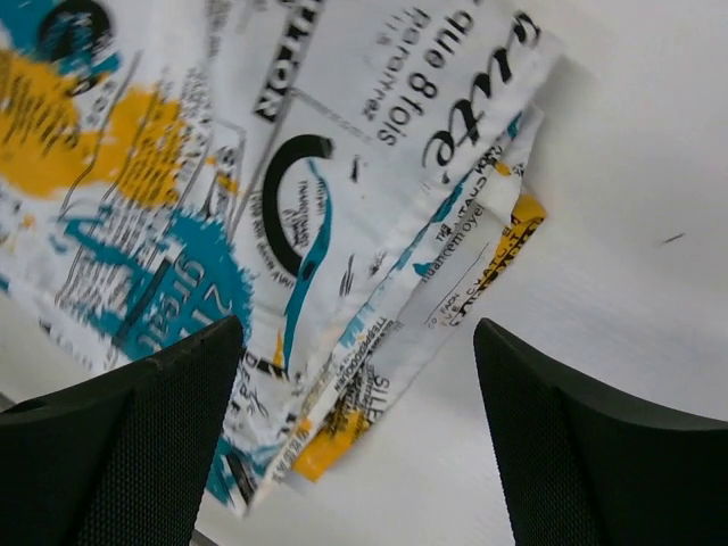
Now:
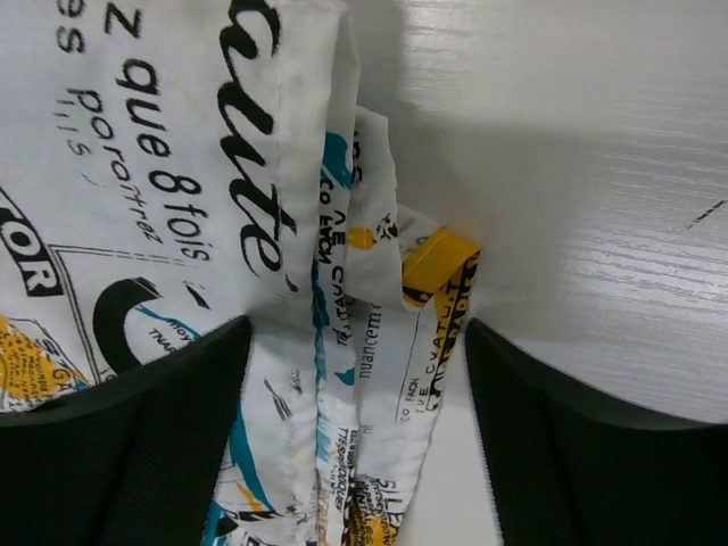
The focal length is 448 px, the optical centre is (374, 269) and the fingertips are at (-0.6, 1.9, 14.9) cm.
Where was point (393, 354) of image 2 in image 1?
[453, 270]
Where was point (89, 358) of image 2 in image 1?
[253, 177]
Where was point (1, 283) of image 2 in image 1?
[243, 95]
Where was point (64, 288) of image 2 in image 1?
[276, 120]
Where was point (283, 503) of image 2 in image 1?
[297, 367]
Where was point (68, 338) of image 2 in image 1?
[253, 155]
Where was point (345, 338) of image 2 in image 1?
[446, 234]
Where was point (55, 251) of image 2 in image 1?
[291, 94]
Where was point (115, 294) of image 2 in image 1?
[302, 142]
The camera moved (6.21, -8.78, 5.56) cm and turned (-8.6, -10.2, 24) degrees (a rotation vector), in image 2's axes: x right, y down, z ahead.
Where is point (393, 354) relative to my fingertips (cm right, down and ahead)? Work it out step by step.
In image 1: (453, 270)
Lens distortion: small
With the camera's turn undone = (453, 270) rotated by (8.6, 10.2, -24) degrees = (517, 151)
Parallax in y = 151 − 354 = -203 px
Pixels from centre = 151 − 269 = -118 px
Depth = (focal length × move down − pixels from centre × move ahead) ÷ parallax = (448 × (-8.78) − (-118) × 5.56) ÷ (-203) = (-3933.44 − (-656.08)) ÷ (-203) = -3277.36 ÷ (-203) = 16.1 cm
Right of the camera = (x − centre x) × depth ÷ focal length = (393 − 374) × 16.1 ÷ 448 = 0.7 cm
Down from the camera = (y − centre y) × depth ÷ focal length = (354 − 269) × 16.1 ÷ 448 = 3.1 cm
From the fingertips = (right, down, depth) − fingertips = (0.7, 3.1, 16.1) − (-0.6, 1.9, 14.9) = (1.3, 1.2, 1.2) cm
Between the fingers? maybe
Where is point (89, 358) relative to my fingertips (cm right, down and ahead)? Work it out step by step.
In image 1: (253, 177)
Lens distortion: small
With the camera's turn undone = (253, 177) rotated by (8.6, 10.2, -24) degrees = (290, 153)
Parallax in y = 153 − 358 = -205 px
Pixels from centre = 153 − 269 = -116 px
Depth = (focal length × move down − pixels from centre × move ahead) ÷ parallax = (448 × (-8.78) − (-116) × 5.56) ÷ (-205) = (-3933.44 − (-644.96)) ÷ (-205) = -3288.48 ÷ (-205) = 16.0 cm
Right of the camera = (x − centre x) × depth ÷ focal length = (89 − 374) × 16.0 ÷ 448 = -10.2 cm
Down from the camera = (y − centre y) × depth ÷ focal length = (358 − 269) × 16.0 ÷ 448 = 3.2 cm
From the fingertips = (right, down, depth) − fingertips = (-10.2, 3.2, 16.0) − (-0.6, 1.9, 14.9) = (-9.6, 1.3, 1.1) cm
Between the fingers? no
